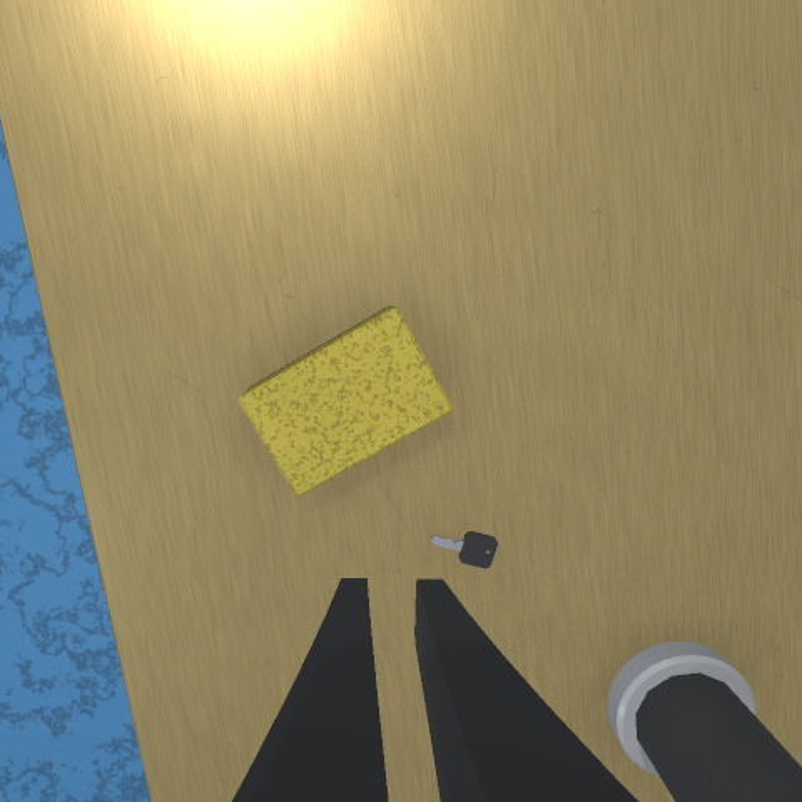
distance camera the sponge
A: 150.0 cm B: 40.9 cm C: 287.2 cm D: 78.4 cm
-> B
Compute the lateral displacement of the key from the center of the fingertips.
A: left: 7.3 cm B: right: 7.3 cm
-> B
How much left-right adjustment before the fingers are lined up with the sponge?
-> left: 0.9 cm
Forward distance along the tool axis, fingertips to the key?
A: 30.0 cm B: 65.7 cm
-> A
